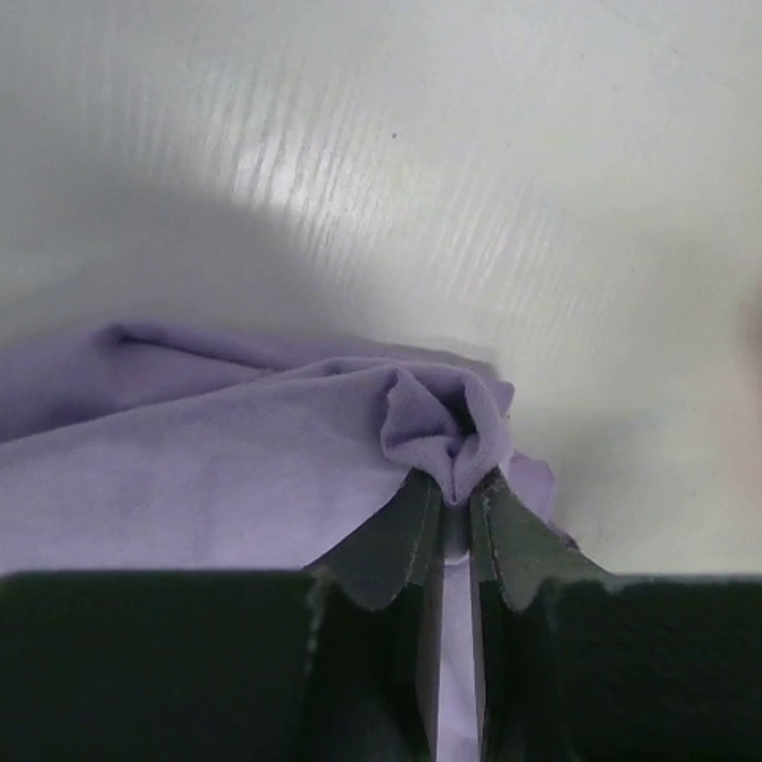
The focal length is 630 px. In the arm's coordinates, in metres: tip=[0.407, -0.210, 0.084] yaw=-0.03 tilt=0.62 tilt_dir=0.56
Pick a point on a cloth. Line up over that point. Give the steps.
Cloth: pixel (130, 445)
Spot straight below the gripper: (366, 365)
Offset right in the picture ≈ -0.068 m
Offset up in the picture ≈ -0.006 m
Picture right, in the arm's axes = (cos(yaw), sin(yaw)) = (cos(-0.03), sin(-0.03)) = (1.000, -0.030)
Picture up, in the arm's axes = (-sin(yaw), cos(yaw)) = (0.030, 1.000)
Move = offset right · picture right + offset up · picture up = -0.068 · (1.000, -0.030) + (-0.006) · (0.030, 1.000) = (-0.068, -0.004) m
Target = tip + move = (0.407, -0.210) + (-0.068, -0.004) = (0.339, -0.214) m
Distance to move = √((-0.068)² + (-0.004)²) = 0.068 m
Lined up before moving (within 0.02 m)? 0.068 ≥ 0.02, so no
